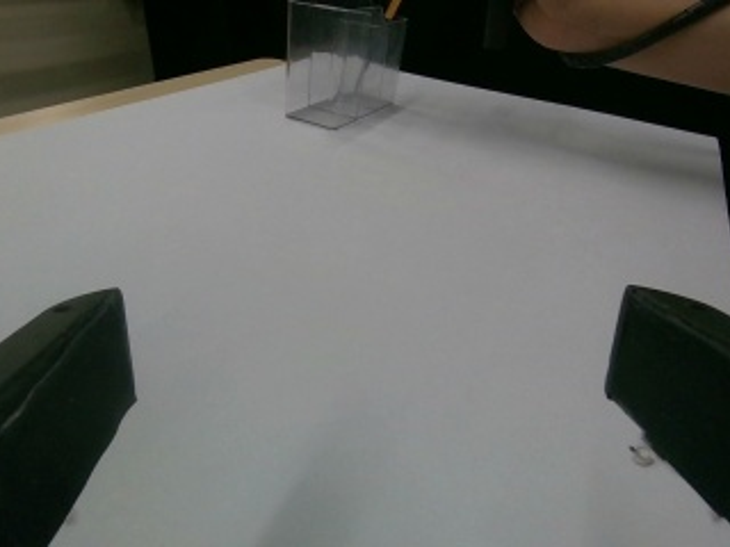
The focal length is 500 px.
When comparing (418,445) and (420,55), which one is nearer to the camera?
(418,445)

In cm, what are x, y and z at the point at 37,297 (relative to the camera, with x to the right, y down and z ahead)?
(-15.5, 1.1, 22.0)

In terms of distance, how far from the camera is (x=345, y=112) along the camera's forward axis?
1.508 ft

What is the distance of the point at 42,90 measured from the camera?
4.655 ft

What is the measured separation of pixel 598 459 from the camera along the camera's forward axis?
194 millimetres

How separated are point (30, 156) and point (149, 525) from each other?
31.1 cm

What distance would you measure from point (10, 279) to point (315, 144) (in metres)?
0.260

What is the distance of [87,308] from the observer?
0.075 metres

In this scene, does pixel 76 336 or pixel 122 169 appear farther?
pixel 122 169

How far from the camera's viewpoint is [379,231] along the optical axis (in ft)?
1.027

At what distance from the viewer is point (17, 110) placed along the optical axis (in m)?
1.379

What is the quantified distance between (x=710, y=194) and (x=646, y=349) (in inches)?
16.47

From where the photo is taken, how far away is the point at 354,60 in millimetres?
438

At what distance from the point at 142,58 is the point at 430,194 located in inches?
67.65

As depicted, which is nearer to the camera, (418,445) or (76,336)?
(76,336)

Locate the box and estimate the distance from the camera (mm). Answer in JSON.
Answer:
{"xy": [345, 62], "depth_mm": 428}

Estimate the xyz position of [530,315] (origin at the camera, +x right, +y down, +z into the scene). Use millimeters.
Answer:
(83, 22, 261)

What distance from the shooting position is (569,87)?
38.85 inches
